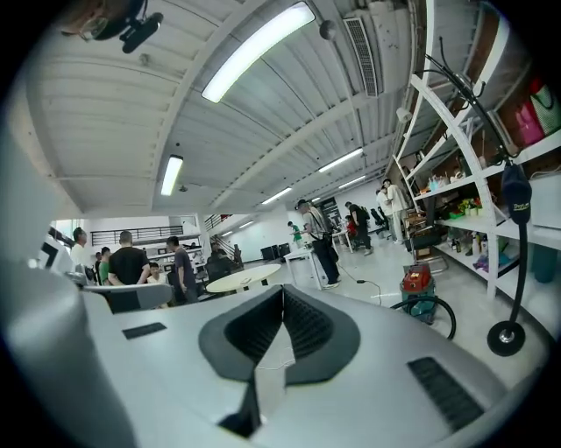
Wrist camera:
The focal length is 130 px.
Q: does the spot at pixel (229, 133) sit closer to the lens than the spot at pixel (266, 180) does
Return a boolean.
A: true
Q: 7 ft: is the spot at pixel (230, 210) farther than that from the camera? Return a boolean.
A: true
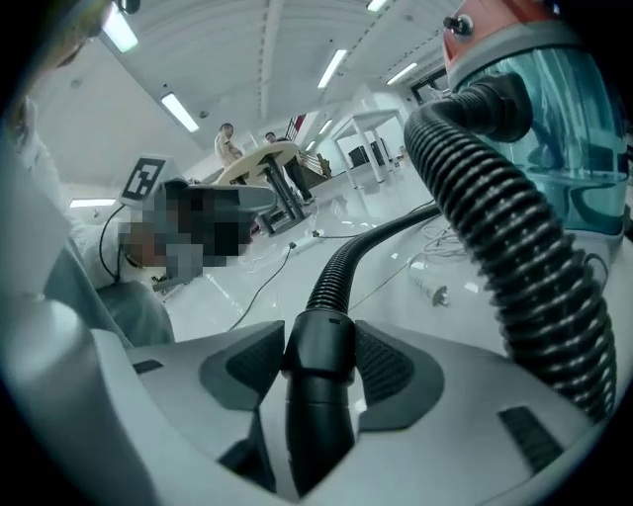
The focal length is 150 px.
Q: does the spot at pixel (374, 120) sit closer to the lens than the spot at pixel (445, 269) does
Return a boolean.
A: false
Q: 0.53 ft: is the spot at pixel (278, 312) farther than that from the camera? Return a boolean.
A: true
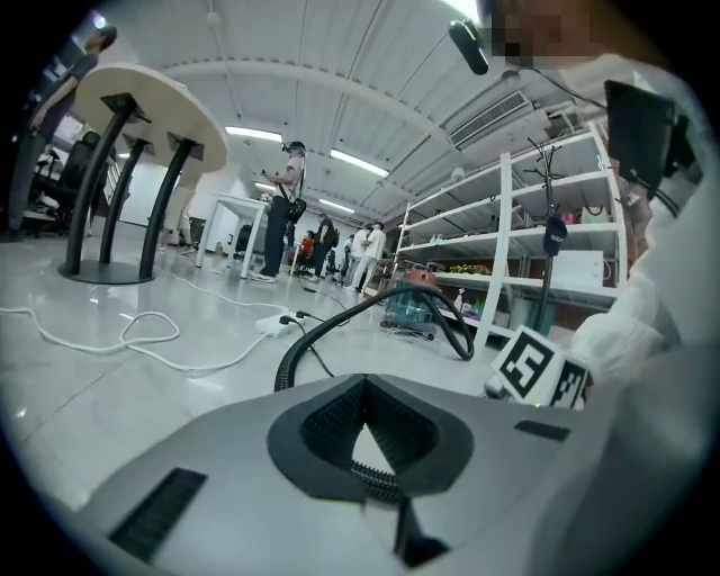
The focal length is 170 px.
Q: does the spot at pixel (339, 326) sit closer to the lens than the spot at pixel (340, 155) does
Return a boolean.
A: true
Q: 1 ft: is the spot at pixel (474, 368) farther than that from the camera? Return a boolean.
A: true
